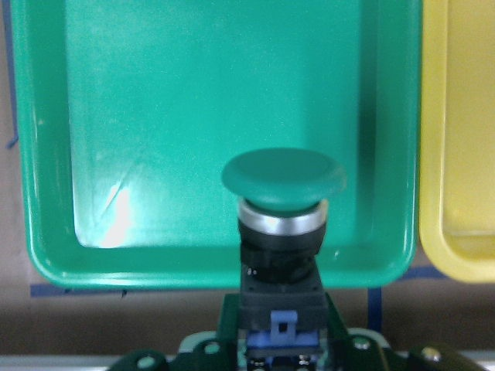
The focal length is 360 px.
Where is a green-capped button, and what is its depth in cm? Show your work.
Pixel: (279, 179)
Edge pixels: (222, 179), (346, 179)
Apparent size = 346 − 222 = 124 px
Physical size ≈ 4.3 cm
Depth = focal length × physical size ÷ apparent size = 360 × 4.3 ÷ 124 = 12.5 cm
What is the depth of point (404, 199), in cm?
22.8
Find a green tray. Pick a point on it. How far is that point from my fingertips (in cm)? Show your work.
Where the fingertips would meet: pixel (276, 317), depth ≈ 16.0 cm
Green tray: pixel (141, 94), depth ≈ 24.4 cm
Ahead = object depth − fingertip depth = 24.4 − 16.0 = 8.4 cm
Right of the fingertips ≈ -8.6 cm
Down from the fingertips ≈ -12.1 cm
Distance = √(ahead² + right² + down²) = √(8.4² + (-8.6)² + (-12.1)²) = 17.1 cm
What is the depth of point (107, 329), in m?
0.262
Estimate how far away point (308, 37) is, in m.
0.238
